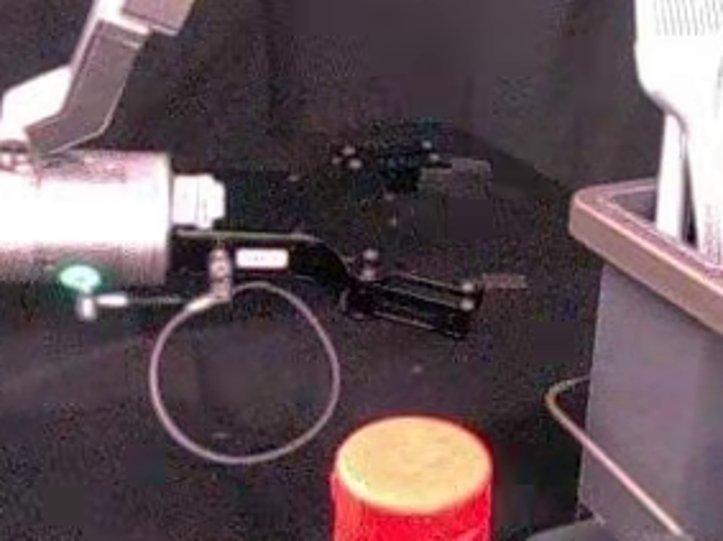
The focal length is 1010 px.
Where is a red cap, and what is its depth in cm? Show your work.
Position in the image: (412, 473)
Opposite edges: (335, 512), (489, 512)
Span in the image = 489 - 335 = 154 px
True span ≈ 2.8 cm
Distance from the camera = focal length × true span / span in the image = 1010 × 2.8 / 154 = 18.4 cm
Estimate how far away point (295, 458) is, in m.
0.458
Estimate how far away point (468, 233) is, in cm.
72.2
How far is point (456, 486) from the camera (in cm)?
17.8
